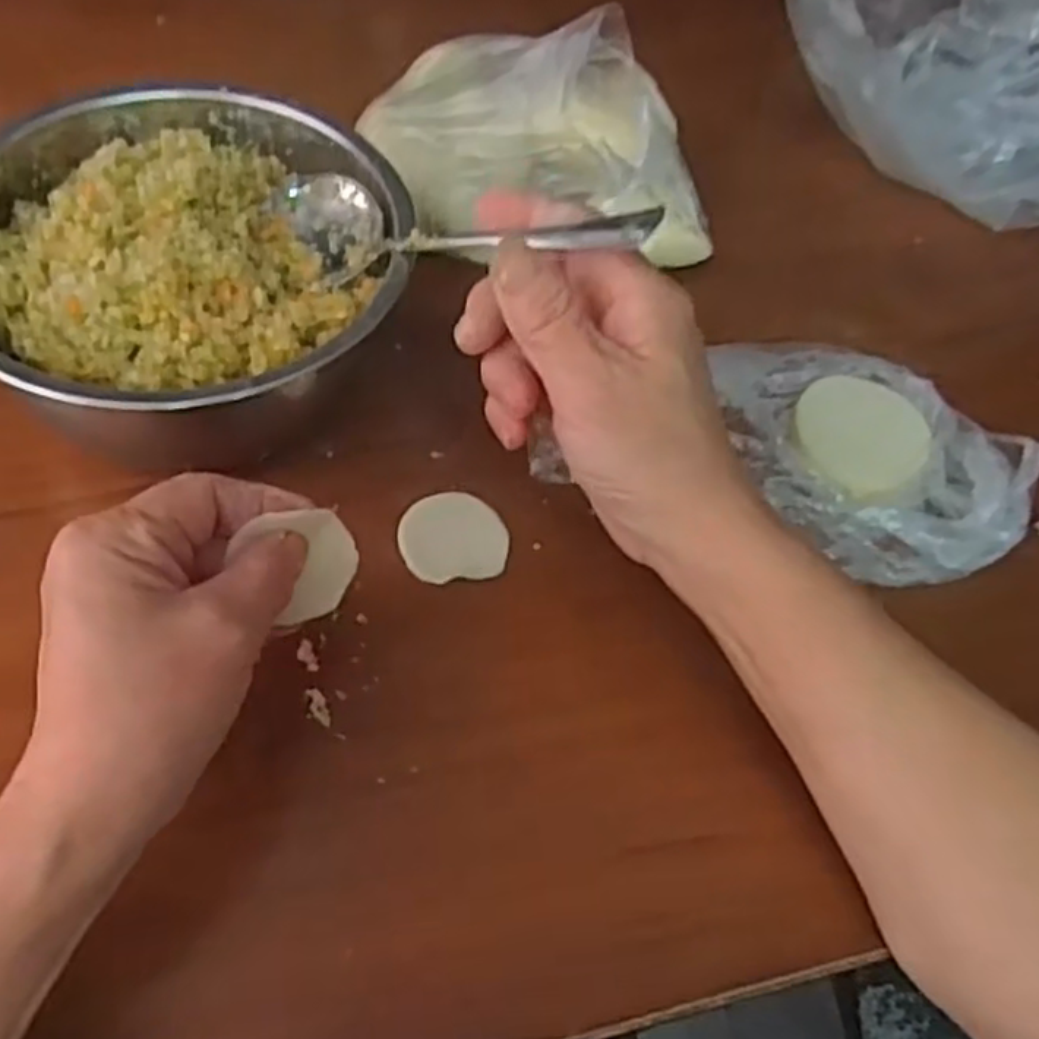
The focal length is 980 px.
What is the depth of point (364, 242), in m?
0.347
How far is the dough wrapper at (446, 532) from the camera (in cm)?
40.5
